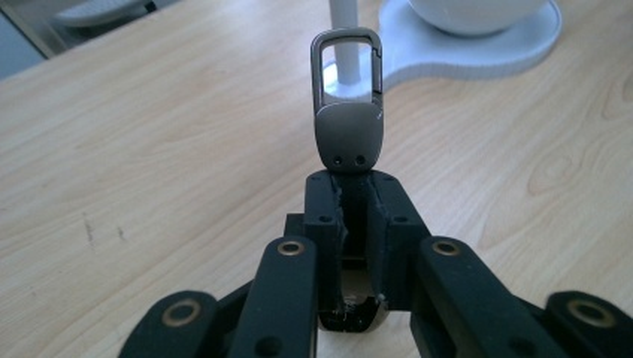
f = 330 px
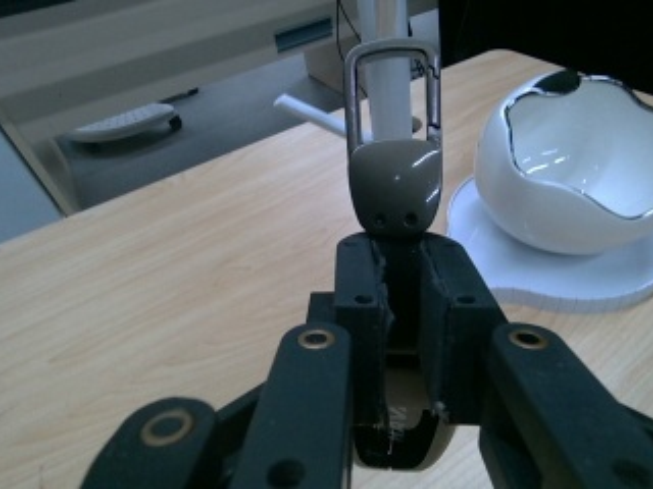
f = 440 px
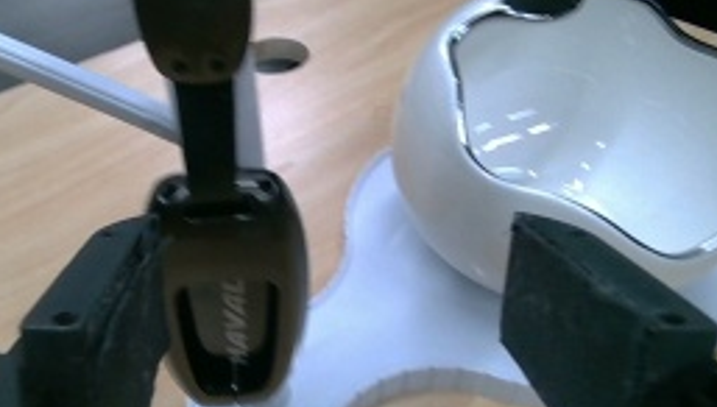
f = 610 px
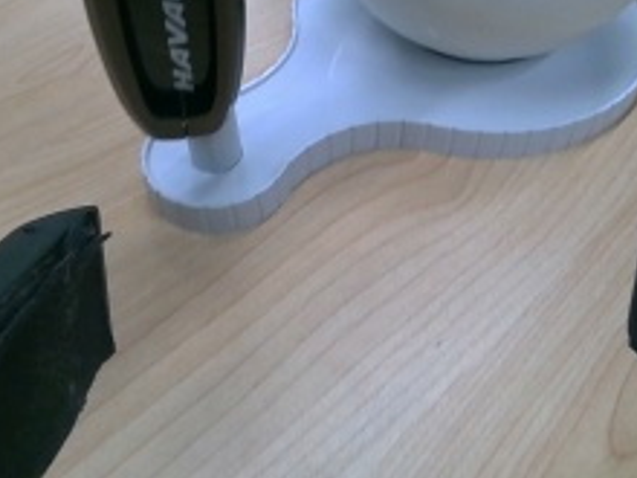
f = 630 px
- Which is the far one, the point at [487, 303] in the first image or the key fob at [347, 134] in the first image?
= key fob at [347, 134] in the first image
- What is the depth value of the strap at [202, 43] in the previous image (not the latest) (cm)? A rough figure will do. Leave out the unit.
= 11
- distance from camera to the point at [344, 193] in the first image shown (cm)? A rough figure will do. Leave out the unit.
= 11
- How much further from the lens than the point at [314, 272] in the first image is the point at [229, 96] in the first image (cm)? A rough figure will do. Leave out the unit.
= 25
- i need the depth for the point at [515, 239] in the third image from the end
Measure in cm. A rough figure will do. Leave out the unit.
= 33
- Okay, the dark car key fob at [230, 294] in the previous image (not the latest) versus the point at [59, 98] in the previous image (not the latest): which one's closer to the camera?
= dark car key fob at [230, 294] in the previous image (not the latest)
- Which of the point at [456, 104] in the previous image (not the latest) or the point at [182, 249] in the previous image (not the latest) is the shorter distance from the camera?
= point at [182, 249] in the previous image (not the latest)
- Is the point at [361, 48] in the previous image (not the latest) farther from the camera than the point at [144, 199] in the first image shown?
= Yes
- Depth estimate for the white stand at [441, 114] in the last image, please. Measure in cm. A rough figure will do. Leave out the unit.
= 25
